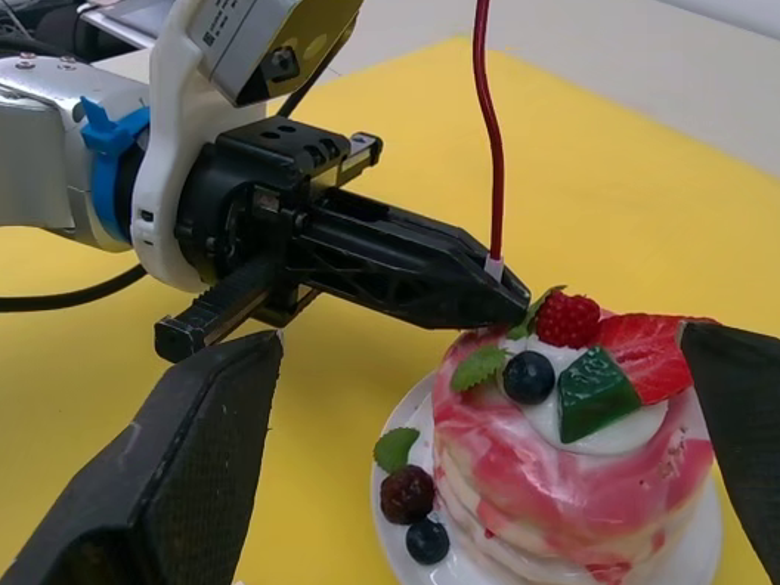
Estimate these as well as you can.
Prompt: Which side of the image centre has room free of the cake, right or left? Return JSON.
Response: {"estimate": "left"}

Prompt: If we cropped this photo down to only its right half, would the cake still be in it? Return JSON.
Response: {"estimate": "yes"}

